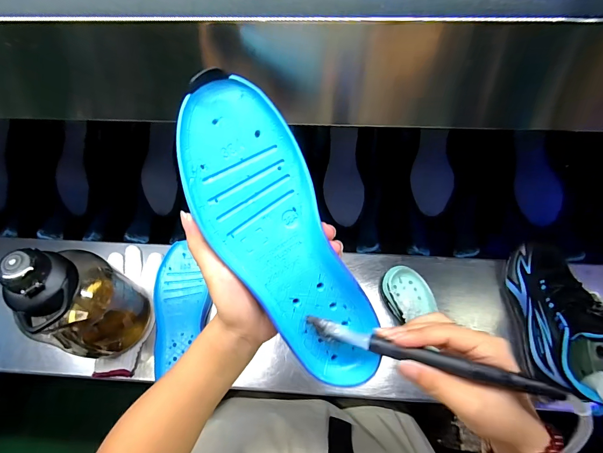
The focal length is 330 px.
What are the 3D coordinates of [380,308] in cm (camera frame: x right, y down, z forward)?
(13.1, 14.0, 55.8)

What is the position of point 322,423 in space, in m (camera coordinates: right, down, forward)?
(0.027, 0.263, 0.427)

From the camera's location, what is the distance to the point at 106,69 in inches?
15.00

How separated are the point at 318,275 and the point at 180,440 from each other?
19.3cm

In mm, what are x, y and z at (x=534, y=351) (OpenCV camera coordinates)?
(345, 187, 499)

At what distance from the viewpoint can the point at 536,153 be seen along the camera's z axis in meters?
0.672

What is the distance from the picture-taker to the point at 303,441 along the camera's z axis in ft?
1.268

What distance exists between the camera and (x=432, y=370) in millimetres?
241

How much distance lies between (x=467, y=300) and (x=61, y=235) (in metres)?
0.787

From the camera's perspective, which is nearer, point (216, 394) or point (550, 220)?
point (216, 394)

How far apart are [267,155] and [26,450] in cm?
132.2

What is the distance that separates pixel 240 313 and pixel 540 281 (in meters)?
0.491

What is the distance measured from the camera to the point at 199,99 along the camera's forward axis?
23.9 cm

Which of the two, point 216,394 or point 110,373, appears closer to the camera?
point 216,394

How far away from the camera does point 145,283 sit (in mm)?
562

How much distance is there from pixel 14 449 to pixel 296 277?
128.1 cm

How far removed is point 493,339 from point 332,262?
0.416 feet

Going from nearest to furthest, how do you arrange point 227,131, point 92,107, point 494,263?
point 227,131
point 92,107
point 494,263

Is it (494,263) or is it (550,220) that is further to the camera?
(550,220)

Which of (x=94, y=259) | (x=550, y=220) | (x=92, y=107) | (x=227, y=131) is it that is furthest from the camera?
(x=550, y=220)

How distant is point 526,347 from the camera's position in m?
0.516

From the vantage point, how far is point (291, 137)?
0.260 m

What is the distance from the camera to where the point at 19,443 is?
946mm
